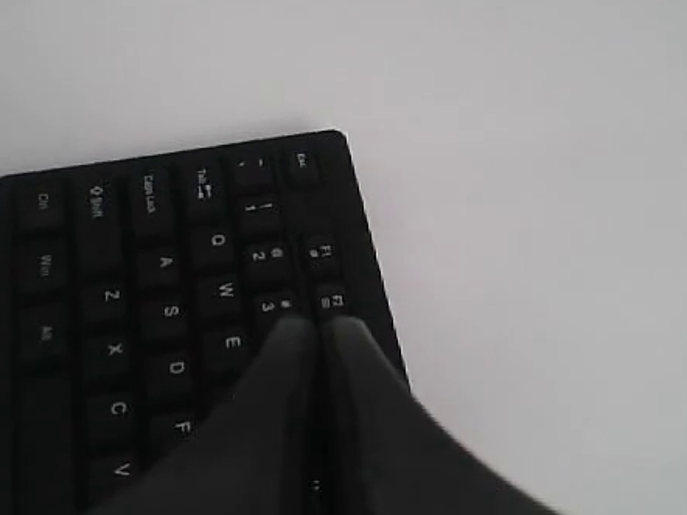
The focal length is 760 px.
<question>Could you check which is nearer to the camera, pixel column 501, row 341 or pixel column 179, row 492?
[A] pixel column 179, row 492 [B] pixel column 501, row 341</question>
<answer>[A]</answer>
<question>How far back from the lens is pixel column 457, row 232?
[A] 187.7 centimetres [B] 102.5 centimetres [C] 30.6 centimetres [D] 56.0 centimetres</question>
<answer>[C]</answer>
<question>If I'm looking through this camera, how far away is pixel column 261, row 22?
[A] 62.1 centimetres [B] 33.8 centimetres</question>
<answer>[B]</answer>
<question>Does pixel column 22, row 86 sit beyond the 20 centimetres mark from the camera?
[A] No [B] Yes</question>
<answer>[B]</answer>
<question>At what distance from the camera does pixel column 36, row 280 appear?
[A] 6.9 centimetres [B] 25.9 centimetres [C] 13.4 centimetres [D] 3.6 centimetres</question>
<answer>[B]</answer>
